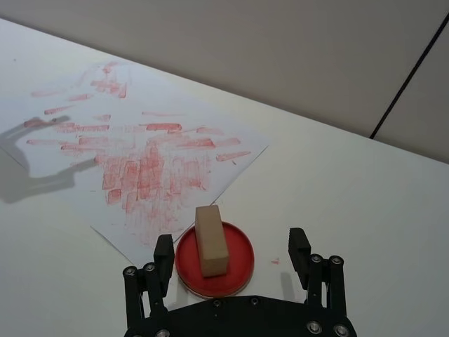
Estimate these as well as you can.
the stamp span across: 0.8 inches
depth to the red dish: 9.1 inches
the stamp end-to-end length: 2.1 inches
